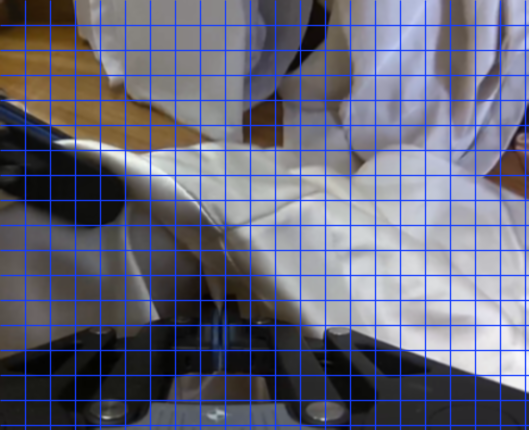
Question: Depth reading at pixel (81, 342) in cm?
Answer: 7.4

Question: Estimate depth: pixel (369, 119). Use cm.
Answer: 31.2

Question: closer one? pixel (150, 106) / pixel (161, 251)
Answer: pixel (161, 251)

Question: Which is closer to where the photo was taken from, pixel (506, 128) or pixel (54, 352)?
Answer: pixel (54, 352)

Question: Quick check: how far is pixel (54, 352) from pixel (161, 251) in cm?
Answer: 5.4

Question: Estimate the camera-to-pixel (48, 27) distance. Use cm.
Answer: 50.1

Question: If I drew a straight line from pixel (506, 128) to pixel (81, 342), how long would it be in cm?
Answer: 35.5

